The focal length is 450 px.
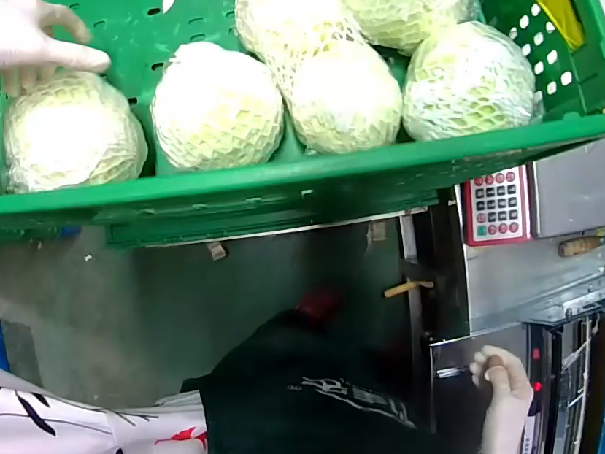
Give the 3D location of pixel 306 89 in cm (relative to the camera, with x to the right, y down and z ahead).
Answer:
(0.6, -10.8, 34.9)

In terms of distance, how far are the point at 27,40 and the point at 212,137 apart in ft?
0.524

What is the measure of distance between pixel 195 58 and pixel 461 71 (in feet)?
0.713

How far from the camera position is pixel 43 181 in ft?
1.049

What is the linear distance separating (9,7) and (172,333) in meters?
1.353

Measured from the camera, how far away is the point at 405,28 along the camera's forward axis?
0.354 meters

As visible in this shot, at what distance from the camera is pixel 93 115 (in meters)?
0.331

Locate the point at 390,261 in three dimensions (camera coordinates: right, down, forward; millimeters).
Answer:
(277, 112, 1388)

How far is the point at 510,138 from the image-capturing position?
233 mm

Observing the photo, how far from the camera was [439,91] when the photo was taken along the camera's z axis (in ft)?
1.085

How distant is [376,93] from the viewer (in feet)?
1.130

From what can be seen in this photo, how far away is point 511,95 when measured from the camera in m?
0.315

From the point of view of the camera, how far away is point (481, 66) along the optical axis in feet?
1.018

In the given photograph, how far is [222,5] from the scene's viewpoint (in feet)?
1.448

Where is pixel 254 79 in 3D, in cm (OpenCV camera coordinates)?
(-3.7, -12.0, 35.2)
